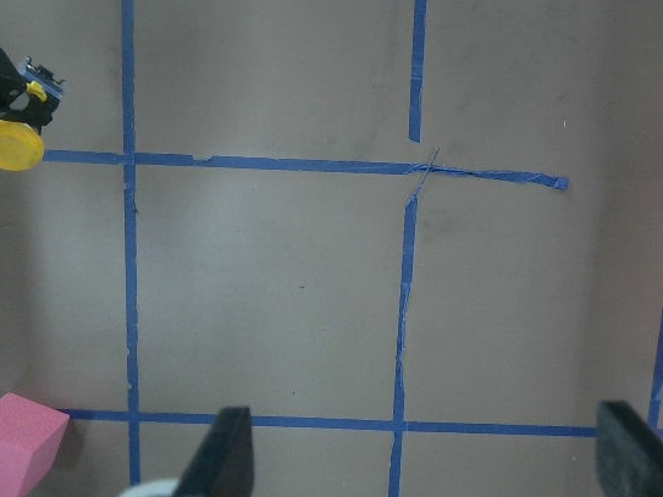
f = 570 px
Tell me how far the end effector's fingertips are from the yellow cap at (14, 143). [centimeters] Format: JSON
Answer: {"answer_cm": 32}
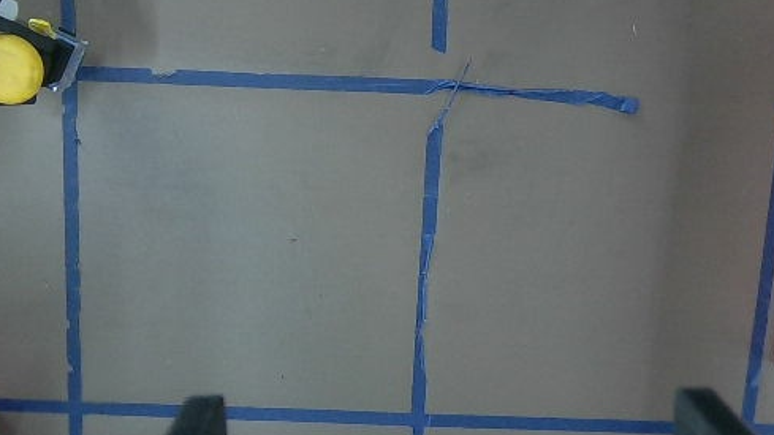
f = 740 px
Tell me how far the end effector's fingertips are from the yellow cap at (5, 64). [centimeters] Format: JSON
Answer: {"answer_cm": 31}
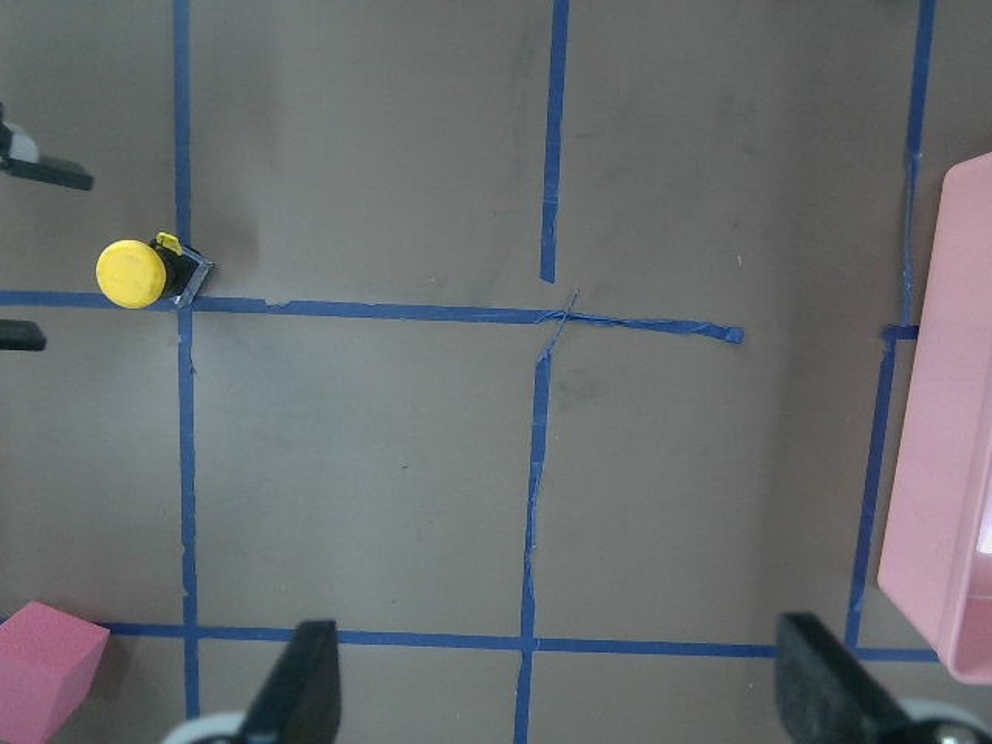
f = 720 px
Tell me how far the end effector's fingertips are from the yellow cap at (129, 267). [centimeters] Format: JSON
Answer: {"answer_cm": 34}
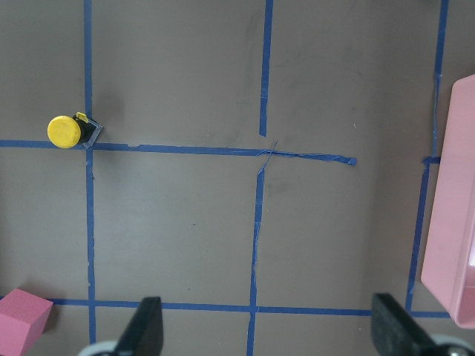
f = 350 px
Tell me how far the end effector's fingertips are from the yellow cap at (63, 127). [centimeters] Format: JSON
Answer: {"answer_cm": 34}
